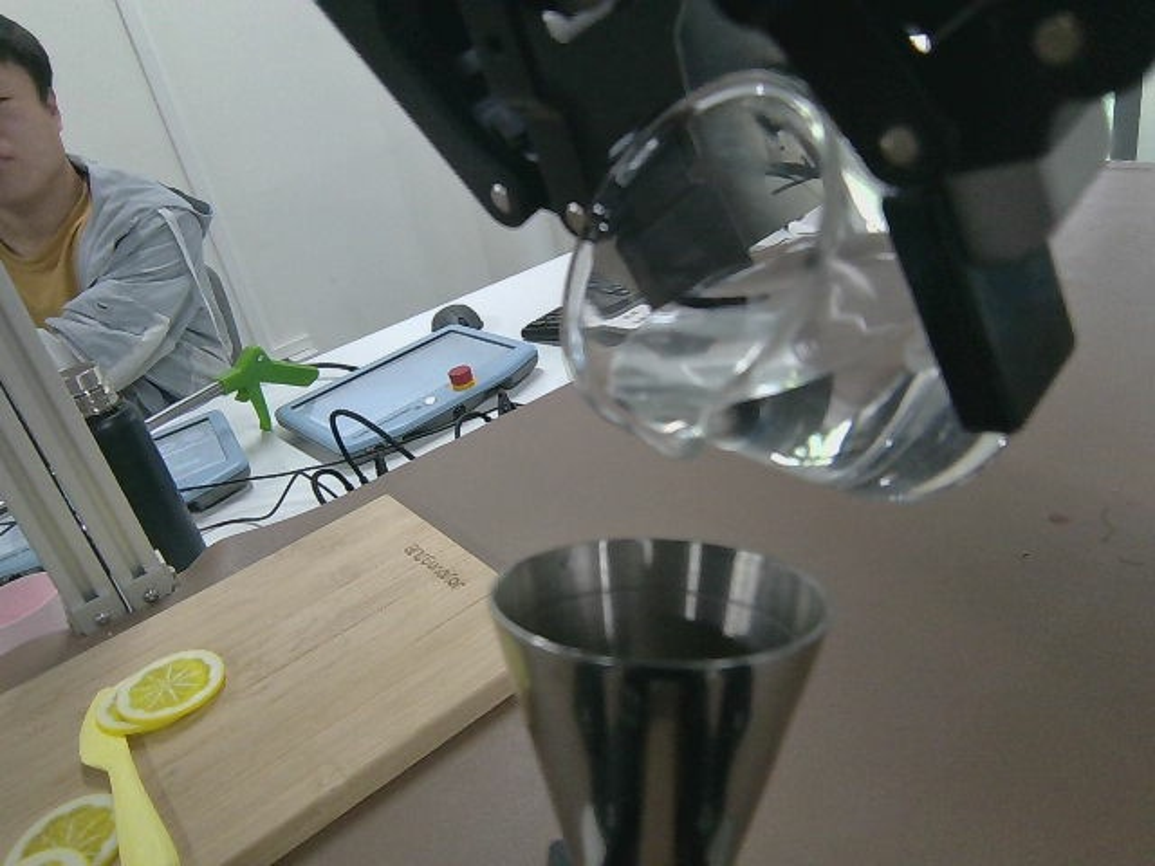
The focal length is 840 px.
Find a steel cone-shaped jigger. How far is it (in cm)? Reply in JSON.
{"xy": [657, 686], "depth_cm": 9.6}
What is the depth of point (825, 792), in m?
0.358
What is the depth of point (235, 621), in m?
0.532
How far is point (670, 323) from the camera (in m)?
0.135
